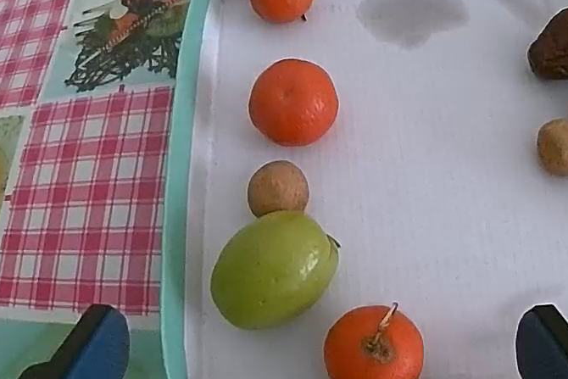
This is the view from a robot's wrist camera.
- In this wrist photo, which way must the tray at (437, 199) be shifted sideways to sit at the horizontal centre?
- left
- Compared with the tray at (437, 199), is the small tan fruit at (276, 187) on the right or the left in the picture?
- left
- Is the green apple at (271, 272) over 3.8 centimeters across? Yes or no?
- yes
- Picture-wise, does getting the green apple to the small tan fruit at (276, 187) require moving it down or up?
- up
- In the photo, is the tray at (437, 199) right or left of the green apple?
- right
